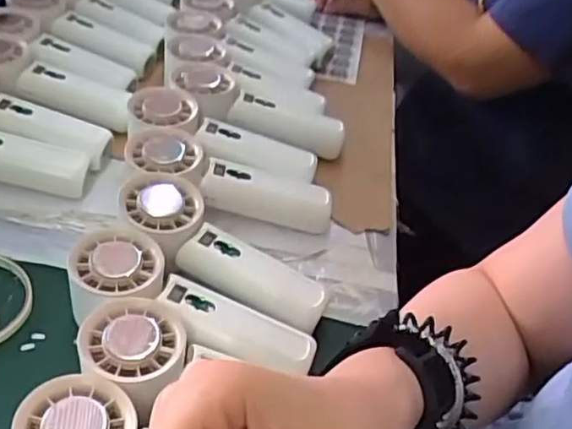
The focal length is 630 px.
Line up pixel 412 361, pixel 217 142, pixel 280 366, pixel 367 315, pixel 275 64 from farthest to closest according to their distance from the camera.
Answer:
pixel 275 64 → pixel 217 142 → pixel 367 315 → pixel 280 366 → pixel 412 361

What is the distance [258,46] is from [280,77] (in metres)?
0.059

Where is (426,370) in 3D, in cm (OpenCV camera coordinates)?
(5.8, 6.4, 26.4)

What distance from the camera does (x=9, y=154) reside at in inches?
18.53

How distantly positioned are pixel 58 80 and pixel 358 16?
44.9 centimetres

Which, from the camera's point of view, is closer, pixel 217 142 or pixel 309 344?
pixel 309 344

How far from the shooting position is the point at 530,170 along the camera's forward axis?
0.697 m

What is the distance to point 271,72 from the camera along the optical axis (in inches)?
24.38

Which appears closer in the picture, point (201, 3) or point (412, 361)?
point (412, 361)

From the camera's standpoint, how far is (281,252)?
1.573 ft

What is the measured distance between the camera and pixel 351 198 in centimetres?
53.3

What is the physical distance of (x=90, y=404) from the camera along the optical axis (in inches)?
12.02

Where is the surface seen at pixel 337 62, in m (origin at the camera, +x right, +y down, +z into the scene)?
(0.057, -0.171, 0.725)

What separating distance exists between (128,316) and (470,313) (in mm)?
192

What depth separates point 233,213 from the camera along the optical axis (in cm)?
48.3

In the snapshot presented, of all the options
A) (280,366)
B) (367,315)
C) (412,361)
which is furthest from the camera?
(367,315)

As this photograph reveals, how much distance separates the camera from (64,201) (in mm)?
486

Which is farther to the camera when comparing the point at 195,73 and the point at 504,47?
the point at 504,47

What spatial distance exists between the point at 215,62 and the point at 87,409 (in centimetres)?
36.9

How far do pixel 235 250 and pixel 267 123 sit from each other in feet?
0.530

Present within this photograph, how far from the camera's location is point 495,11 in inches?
26.80

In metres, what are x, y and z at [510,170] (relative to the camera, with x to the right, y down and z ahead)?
(0.240, -0.047, 0.699)

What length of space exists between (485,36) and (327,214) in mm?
292
